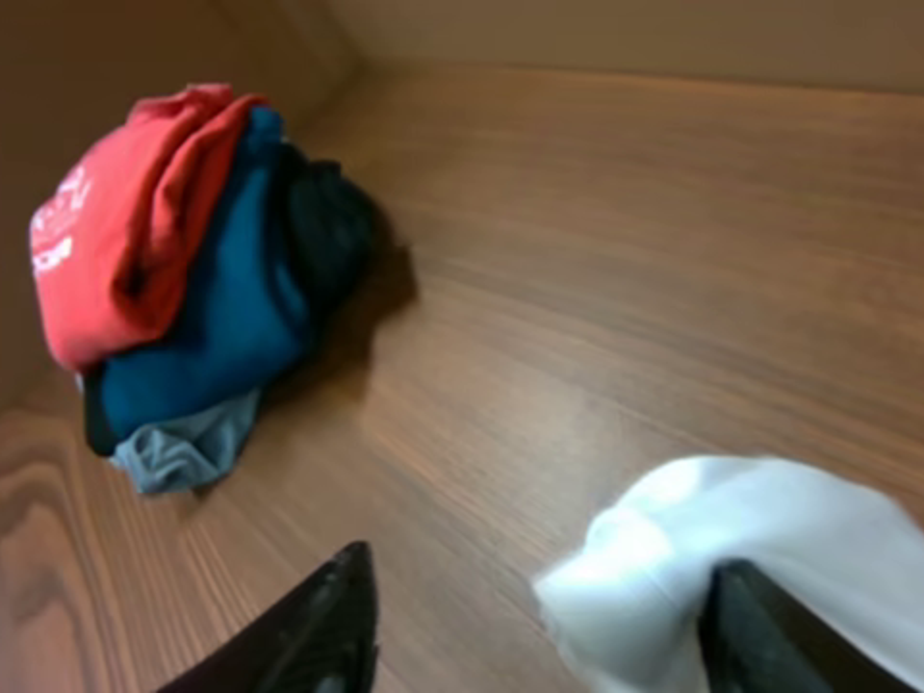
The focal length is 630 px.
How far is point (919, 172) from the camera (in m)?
0.361
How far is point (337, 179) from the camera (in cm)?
49.9
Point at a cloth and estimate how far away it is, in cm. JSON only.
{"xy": [118, 228], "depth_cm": 40.4}
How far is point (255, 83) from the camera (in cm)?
75.6
